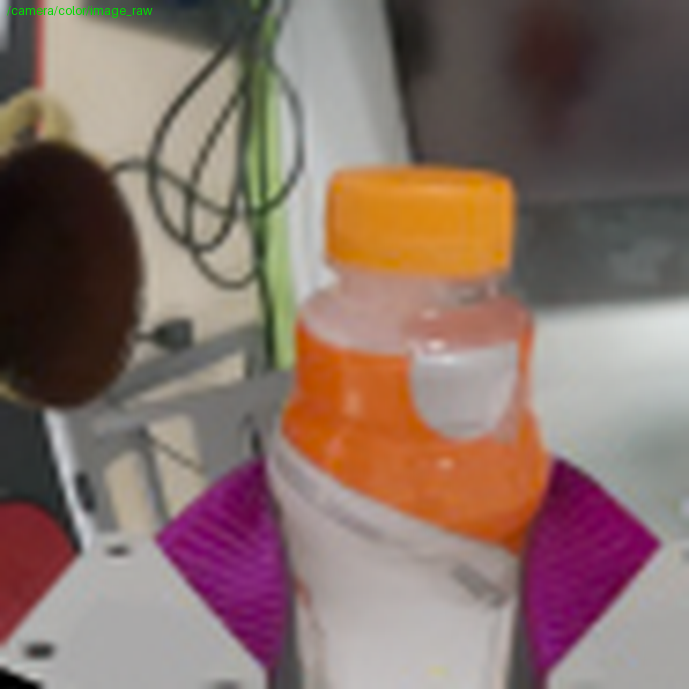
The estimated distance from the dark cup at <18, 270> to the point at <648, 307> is 407 mm.
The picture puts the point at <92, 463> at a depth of 333 mm.
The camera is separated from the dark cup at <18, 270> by 251 mm.
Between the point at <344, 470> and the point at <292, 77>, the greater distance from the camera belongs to the point at <292, 77>.
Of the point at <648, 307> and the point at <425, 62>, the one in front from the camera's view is the point at <425, 62>.
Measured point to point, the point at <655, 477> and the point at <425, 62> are 360 mm apart.
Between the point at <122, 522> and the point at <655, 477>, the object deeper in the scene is the point at <655, 477>.
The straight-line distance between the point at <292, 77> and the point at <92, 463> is 326 mm.
